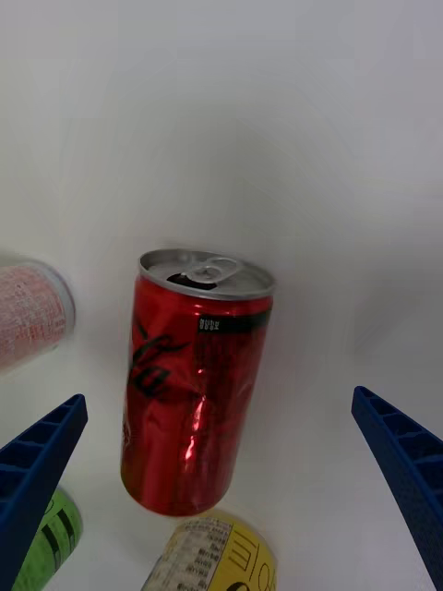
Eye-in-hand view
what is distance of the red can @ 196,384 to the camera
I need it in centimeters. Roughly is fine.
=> 13 cm from the camera.
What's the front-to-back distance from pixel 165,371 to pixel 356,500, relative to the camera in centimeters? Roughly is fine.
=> 4 cm more distance.
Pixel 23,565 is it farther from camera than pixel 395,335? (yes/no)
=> yes
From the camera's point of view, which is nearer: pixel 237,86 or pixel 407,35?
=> Pixel 407,35 is nearer.
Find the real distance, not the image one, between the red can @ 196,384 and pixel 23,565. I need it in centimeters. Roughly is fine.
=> The distance is about 20 cm.
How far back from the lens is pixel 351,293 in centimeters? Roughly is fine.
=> Maybe 15 cm.
